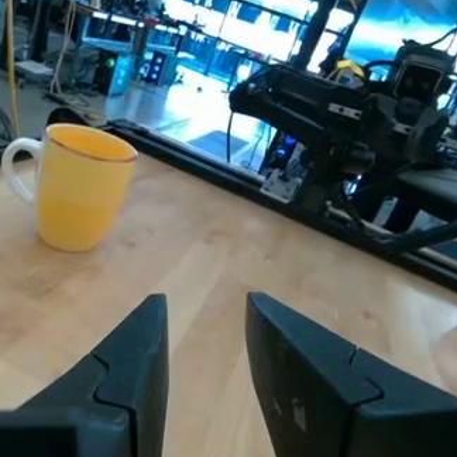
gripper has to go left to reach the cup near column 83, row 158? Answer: Yes.
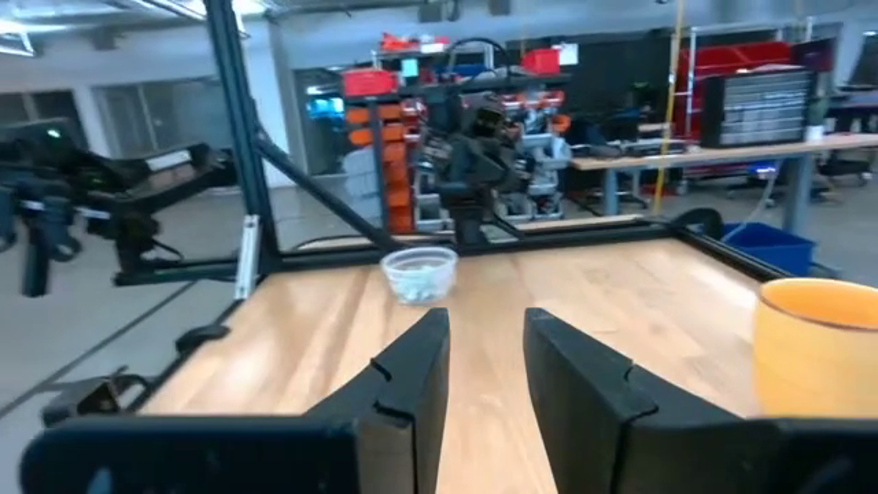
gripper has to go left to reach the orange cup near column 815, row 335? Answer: No.
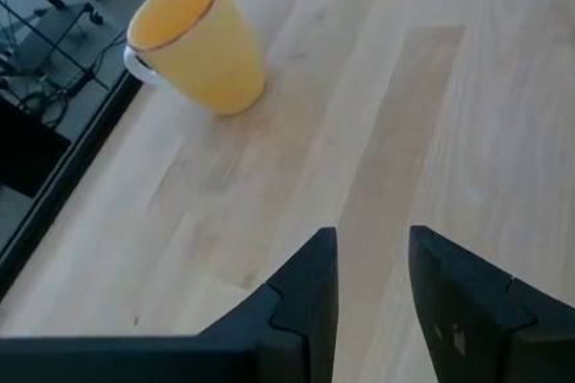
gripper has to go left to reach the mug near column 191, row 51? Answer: Yes.
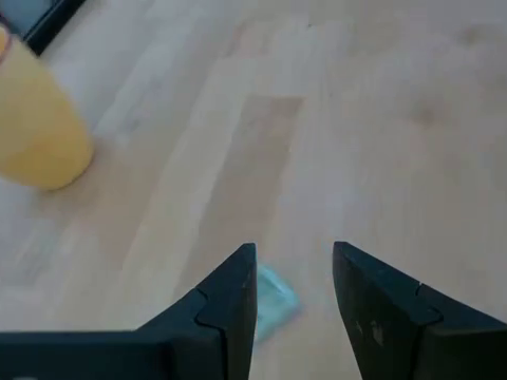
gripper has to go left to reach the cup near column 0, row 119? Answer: Yes.
